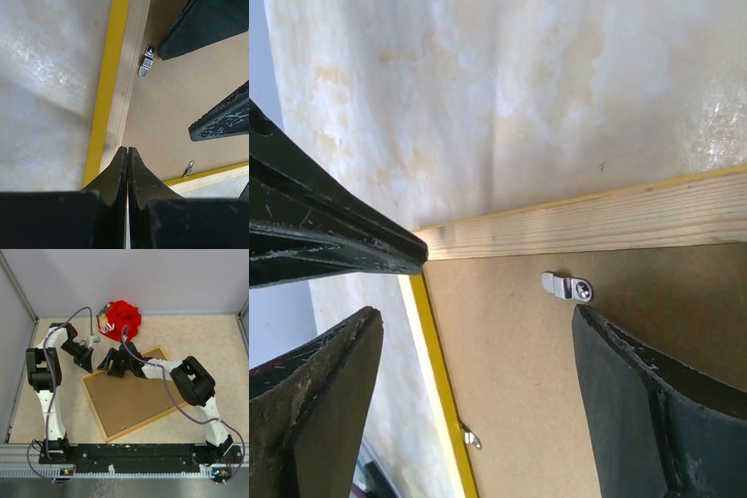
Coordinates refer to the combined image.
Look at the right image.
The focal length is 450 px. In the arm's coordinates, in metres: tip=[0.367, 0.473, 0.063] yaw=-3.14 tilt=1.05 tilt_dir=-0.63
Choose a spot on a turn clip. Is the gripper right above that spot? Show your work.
Turn clip: pixel (564, 285)
Where the gripper would land: (544, 292)
Offset right in the picture ≈ 0.012 m
Offset up in the picture ≈ 0.007 m
Picture right, in the arm's axes = (cos(yaw), sin(yaw)) = (cos(-3.14), sin(-3.14)) = (-1.000, -0.002)
Picture up, in the arm's axes = (-sin(yaw), cos(yaw)) = (0.002, -1.000)
Move = offset right × picture right + offset up × picture up = 0.012 × (-1.000, -0.002) + 0.007 × (0.002, -1.000) = (-0.012, -0.007) m
New position = tip + move = (0.367, 0.473) + (-0.012, -0.007) = (0.355, 0.466) m
Distance to move = √((-0.012)² + (-0.007)²) = 0.014 m
Lined up (within 0.02 m)? 0.014 < 0.02, so yes
